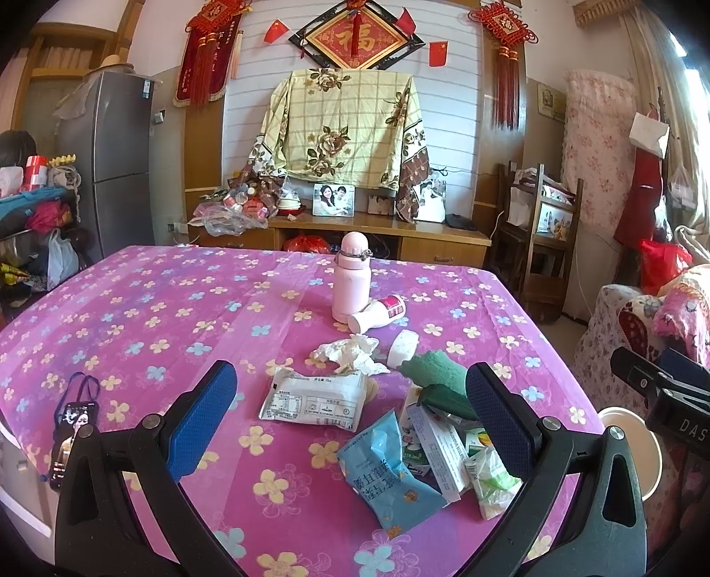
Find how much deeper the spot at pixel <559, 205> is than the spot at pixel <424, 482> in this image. It's 94.0 cm farther away.
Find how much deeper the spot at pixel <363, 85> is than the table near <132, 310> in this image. It's 79.5 cm farther away.
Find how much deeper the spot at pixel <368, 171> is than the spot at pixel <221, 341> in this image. It's 109.0 cm farther away.
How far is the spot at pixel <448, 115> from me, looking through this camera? Somewhere near 142.7 cm.
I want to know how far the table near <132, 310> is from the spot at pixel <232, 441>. Around 43.8 cm, point to point.
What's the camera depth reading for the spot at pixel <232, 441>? The depth is 26.2 cm.
